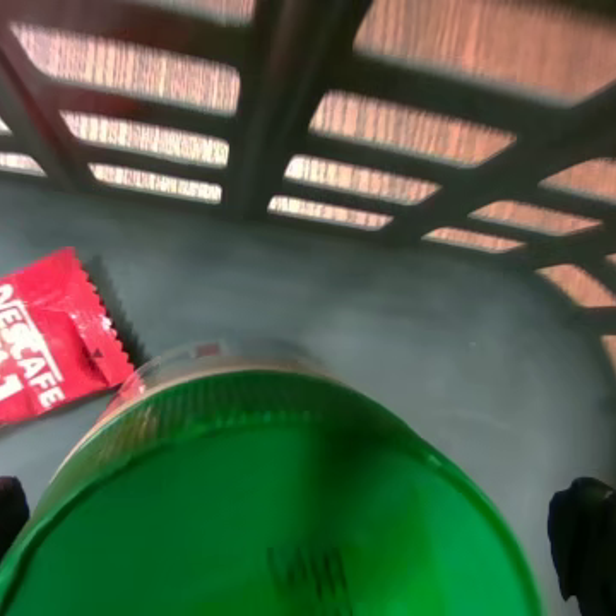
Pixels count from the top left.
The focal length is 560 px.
- If the green-lidded jar were perfectly sharp in this shot, would any blur on the red sachet at 17,351 come from it being in front of the focus or behind the focus?
= behind the focus
- To stack the red sachet at 17,351 on top of the green-lidded jar, which way across the picture must the red sachet at 17,351 be moved, right or left?
= right
- If this photo were mirrored horizontally, would the green-lidded jar appear to the left or right of the red sachet at 17,351?
= left
